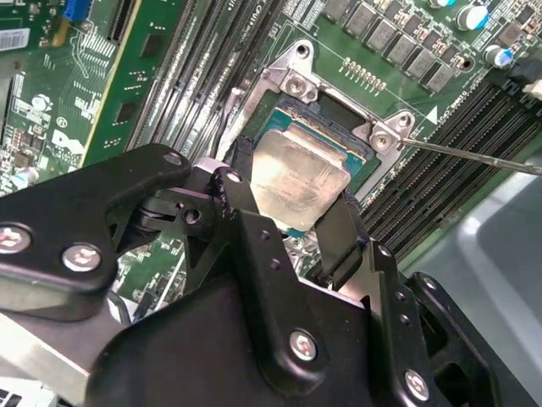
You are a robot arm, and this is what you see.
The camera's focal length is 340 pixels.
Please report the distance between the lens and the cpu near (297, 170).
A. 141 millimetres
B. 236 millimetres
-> A
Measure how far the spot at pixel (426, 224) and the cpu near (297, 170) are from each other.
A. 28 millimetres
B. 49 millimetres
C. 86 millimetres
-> C
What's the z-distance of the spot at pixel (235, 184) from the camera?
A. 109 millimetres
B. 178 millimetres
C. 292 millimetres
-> A
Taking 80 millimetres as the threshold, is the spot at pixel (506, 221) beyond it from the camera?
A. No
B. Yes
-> B
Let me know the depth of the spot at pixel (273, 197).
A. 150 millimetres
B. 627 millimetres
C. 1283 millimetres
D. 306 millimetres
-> A
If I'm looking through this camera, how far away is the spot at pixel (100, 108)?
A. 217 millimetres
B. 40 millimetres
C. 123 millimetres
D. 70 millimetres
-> C
